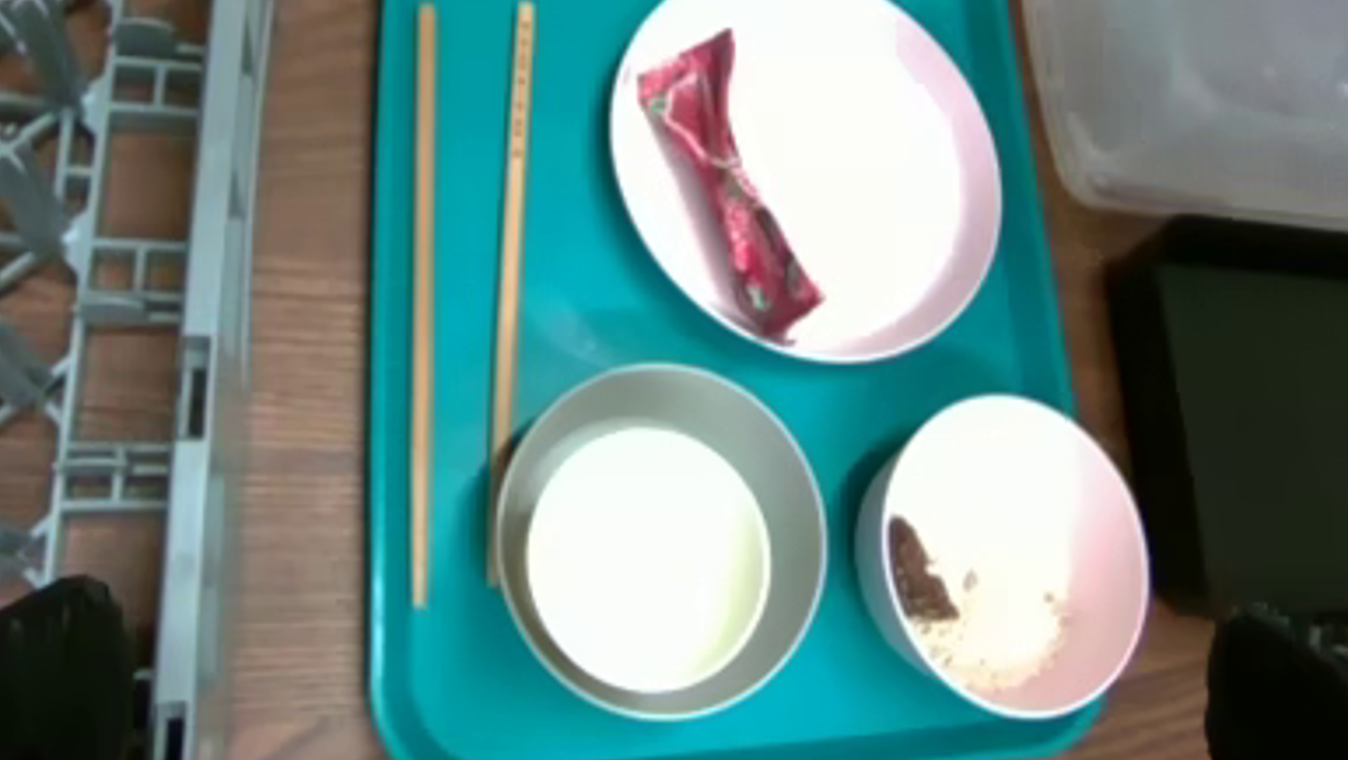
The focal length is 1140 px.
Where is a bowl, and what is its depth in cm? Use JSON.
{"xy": [1003, 485], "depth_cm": 48.6}
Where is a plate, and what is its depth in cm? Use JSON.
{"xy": [863, 134], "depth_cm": 52.8}
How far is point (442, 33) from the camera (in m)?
0.478
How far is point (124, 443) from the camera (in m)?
0.388
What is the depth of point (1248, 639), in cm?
9.2
